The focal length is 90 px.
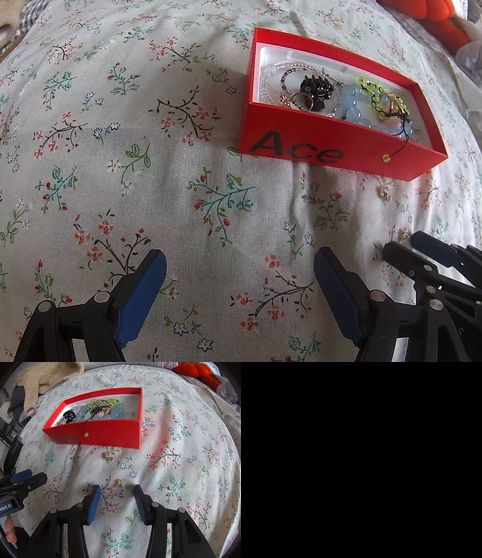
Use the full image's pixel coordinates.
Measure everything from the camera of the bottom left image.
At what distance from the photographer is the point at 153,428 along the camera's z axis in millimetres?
149

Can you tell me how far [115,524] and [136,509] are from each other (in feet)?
0.107

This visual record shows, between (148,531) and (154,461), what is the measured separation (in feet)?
0.317

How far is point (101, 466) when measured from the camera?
0.136 metres

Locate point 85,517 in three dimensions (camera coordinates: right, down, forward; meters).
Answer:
(-0.027, 0.044, 0.063)

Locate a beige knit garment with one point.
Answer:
(43, 378)

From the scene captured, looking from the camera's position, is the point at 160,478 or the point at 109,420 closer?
the point at 109,420

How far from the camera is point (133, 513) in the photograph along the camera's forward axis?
4.00 inches

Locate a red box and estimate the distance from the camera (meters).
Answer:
(112, 434), 0.116 meters

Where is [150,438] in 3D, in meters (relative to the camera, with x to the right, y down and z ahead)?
(0.053, -0.041, 0.141)

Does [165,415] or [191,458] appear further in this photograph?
[165,415]

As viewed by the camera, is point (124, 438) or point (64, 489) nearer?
point (124, 438)

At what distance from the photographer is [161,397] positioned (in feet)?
0.587

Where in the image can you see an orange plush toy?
(196, 371)

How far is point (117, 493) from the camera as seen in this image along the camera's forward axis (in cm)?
11.8

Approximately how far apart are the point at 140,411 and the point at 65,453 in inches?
6.23

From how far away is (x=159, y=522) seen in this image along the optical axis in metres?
0.054

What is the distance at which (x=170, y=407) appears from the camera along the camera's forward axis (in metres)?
0.158

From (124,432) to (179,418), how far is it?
0.141m

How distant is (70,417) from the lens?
13.8cm
